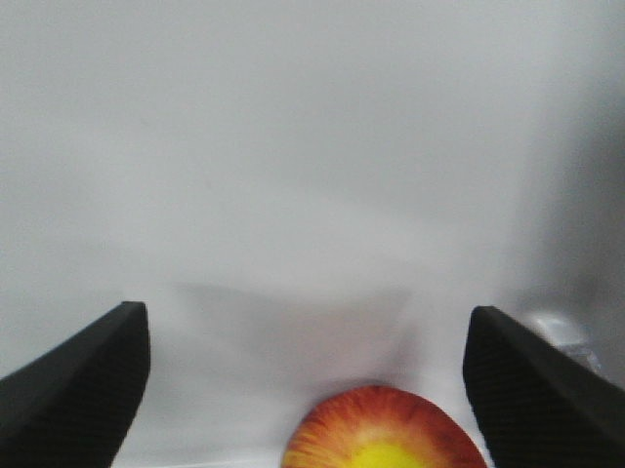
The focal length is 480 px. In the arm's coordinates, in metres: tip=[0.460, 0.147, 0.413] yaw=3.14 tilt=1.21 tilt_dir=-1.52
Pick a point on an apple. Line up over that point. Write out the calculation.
Apple: pixel (372, 426)
Where the gripper would land: (335, 461)
Error right in the image: about 0.014 m
Error up in the image: about 0.011 m
Image right, in the arm's axes = (cos(yaw), sin(yaw)) = (cos(3.14), sin(3.14)) = (-1.000, 0.002)
Image up, in the arm's axes = (-sin(yaw), cos(yaw)) = (-0.002, -1.000)
Move = error right * image right + error up * image up = 0.014 * (-1.000, 0.002) + 0.011 * (-0.002, -1.000) = (-0.014, -0.011) m
Goal = tip + move = (0.460, 0.147) + (-0.014, -0.011) = (0.446, 0.136) m
Distance to move = sqrt((-0.014)^2 + (-0.011)^2) = 0.018 m
Already lined up (within 0.02 m)? 0.018 < 0.02, so yes
